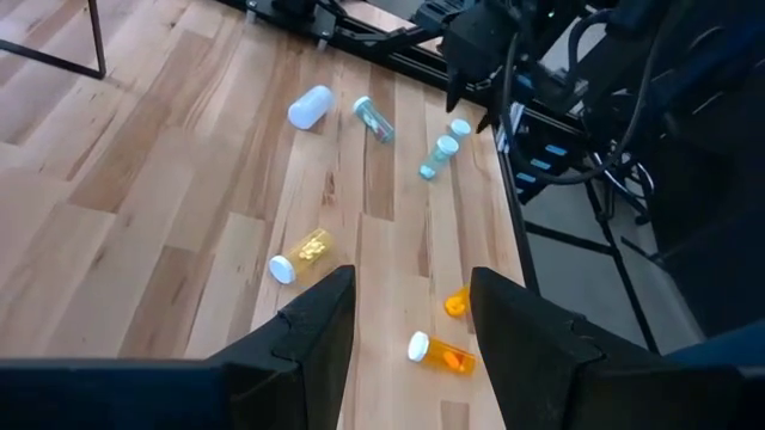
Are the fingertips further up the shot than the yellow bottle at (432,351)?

yes

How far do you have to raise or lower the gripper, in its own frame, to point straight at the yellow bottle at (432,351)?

down: 0.190 m

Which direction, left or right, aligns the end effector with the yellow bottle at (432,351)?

right

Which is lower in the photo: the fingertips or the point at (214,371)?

the point at (214,371)

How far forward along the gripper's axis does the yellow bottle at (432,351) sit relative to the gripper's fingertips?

0.207 m

